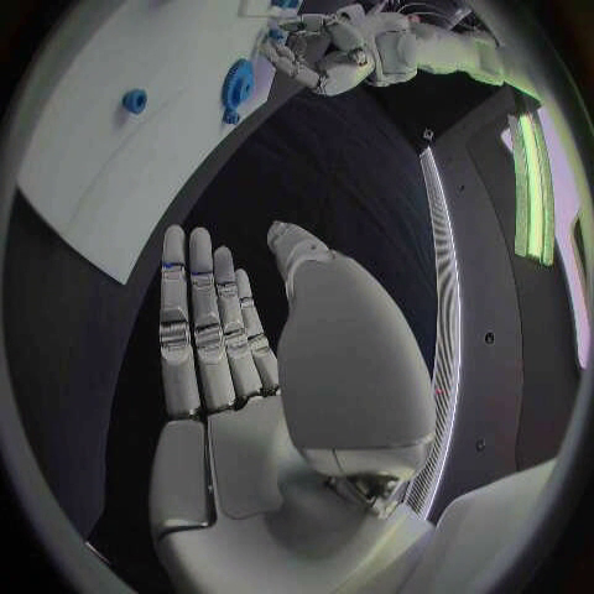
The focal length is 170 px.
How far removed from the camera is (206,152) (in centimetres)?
19.3

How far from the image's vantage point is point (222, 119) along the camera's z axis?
0.18m

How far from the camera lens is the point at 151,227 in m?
0.15

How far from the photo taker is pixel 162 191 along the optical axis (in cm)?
14.6

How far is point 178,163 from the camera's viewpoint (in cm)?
15.2
